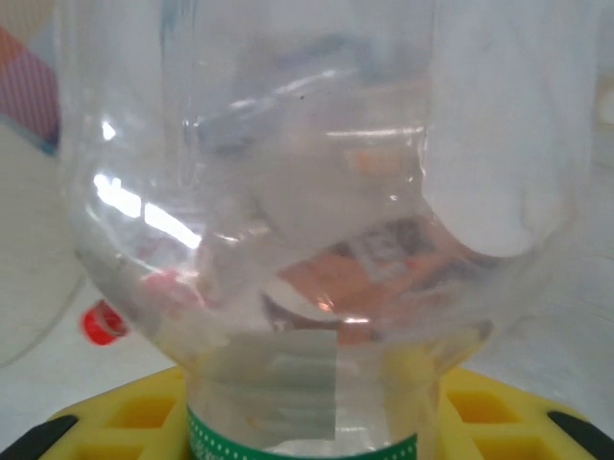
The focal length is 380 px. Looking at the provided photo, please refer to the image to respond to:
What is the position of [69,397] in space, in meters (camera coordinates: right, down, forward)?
(-0.184, 0.131, 0.294)

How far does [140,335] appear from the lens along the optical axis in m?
0.293

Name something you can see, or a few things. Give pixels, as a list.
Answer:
- large clear plastic bottle (288, 172)

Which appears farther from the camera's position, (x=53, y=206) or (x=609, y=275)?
(x=53, y=206)

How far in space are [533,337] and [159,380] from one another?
0.626ft

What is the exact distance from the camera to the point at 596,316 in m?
0.187

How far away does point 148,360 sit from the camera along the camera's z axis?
0.280 m

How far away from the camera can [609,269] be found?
0.193 meters

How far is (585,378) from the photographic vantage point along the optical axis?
178 millimetres

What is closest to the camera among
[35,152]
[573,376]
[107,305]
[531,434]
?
[531,434]

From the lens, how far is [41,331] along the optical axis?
33.4cm

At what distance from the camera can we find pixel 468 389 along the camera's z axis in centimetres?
7.0

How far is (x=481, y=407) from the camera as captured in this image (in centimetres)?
7.0

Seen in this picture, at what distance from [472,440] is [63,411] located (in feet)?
0.221

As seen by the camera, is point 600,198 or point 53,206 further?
point 53,206

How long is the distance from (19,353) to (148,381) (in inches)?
13.79

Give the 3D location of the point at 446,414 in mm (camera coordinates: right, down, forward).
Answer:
(25, 32, 65)
